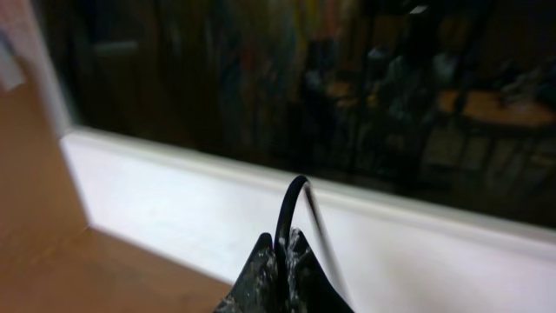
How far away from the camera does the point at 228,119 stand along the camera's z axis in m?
0.69

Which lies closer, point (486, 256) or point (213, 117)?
point (486, 256)

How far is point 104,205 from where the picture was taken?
3.131 feet

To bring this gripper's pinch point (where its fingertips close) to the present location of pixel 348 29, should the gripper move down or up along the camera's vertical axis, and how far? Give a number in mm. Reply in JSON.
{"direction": "up", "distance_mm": 261}

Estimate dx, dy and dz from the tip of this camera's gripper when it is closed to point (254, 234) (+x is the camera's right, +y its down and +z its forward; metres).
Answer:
(-0.051, 0.162, 0.610)

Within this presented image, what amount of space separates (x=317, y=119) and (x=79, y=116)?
0.82m

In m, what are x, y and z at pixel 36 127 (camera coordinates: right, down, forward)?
(-0.713, -0.084, 0.834)

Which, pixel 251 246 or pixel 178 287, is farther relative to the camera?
pixel 178 287

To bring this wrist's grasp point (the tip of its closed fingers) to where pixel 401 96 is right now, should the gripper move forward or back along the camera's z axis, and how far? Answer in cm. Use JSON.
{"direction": "forward", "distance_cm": 41.5}

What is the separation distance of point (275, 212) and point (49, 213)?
789 millimetres

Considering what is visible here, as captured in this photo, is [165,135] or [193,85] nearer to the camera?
[193,85]

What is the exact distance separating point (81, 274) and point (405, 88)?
1039 millimetres

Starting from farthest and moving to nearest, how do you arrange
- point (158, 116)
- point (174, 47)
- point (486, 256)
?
point (158, 116) → point (174, 47) → point (486, 256)

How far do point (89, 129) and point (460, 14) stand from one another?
102.1cm

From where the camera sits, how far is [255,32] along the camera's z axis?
1.905ft

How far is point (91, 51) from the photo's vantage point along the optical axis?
79.8 cm

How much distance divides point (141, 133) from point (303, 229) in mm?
564

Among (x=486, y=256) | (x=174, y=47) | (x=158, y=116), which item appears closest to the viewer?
(x=486, y=256)

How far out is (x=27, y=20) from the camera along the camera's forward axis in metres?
0.77

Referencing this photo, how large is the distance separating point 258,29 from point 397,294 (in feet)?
2.06

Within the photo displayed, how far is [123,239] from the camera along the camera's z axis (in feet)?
3.26

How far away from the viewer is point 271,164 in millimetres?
690

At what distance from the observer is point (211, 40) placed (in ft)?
2.06

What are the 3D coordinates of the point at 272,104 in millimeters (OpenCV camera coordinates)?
(-7, -112, 626)

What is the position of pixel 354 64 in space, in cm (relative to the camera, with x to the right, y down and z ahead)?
(14.8, -16.9, 52.4)

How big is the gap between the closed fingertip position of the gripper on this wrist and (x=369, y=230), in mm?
518

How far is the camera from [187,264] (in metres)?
0.89
